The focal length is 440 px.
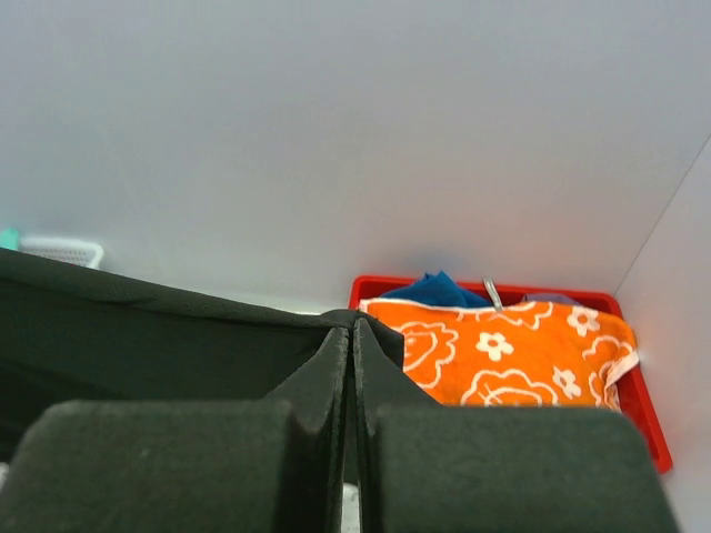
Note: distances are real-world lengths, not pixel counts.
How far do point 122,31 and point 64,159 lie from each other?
0.875 ft

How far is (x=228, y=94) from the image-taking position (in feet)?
1.902

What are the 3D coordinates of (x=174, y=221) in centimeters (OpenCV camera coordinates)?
(-31.5, -8.7, 75.8)

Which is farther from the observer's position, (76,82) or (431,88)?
(76,82)

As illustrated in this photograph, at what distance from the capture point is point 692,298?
0.527m

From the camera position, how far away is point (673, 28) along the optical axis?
0.450 meters

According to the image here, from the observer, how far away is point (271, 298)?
863 mm

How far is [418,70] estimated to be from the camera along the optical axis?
20.53 inches

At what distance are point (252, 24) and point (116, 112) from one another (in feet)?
0.849

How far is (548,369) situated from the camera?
0.615 metres

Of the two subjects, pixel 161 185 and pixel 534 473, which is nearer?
pixel 534 473

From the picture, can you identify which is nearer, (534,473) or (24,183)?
(534,473)

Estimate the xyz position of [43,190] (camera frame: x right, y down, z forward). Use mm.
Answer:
(-546, -142, 756)

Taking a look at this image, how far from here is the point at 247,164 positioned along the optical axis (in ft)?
2.144

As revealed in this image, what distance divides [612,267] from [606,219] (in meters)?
0.100

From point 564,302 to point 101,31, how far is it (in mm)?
767

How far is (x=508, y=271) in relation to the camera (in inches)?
28.60
